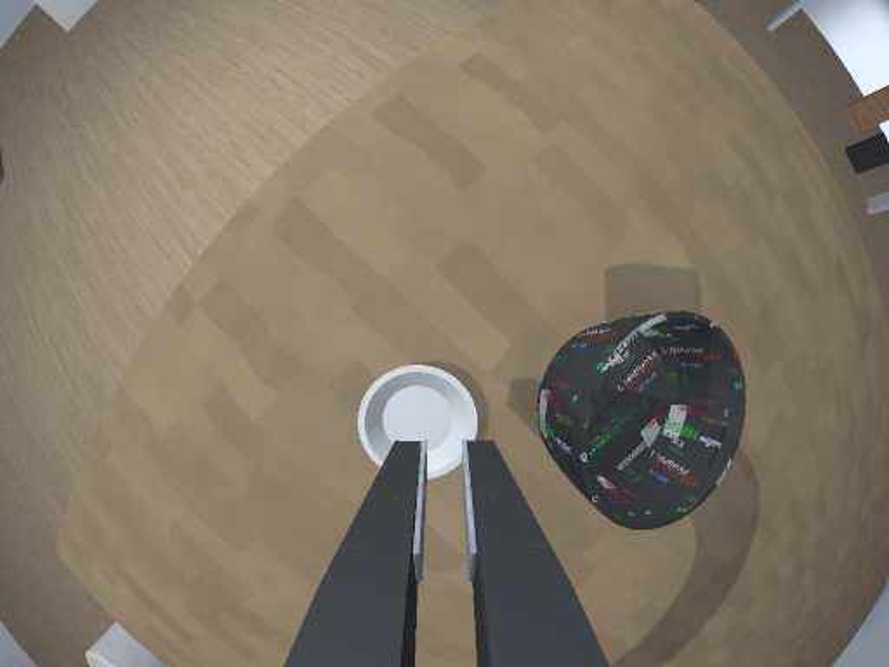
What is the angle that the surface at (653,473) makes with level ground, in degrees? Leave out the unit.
86
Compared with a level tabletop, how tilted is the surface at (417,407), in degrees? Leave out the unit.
0
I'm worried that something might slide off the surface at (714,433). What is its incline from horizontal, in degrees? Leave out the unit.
89
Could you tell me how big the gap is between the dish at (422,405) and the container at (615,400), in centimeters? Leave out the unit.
3.2
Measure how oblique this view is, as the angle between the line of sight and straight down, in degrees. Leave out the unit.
4
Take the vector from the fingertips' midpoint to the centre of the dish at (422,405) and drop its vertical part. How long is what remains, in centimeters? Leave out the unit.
1.1
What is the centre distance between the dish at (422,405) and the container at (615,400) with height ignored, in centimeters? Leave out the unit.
10.5
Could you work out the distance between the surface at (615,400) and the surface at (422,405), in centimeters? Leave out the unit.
10.5
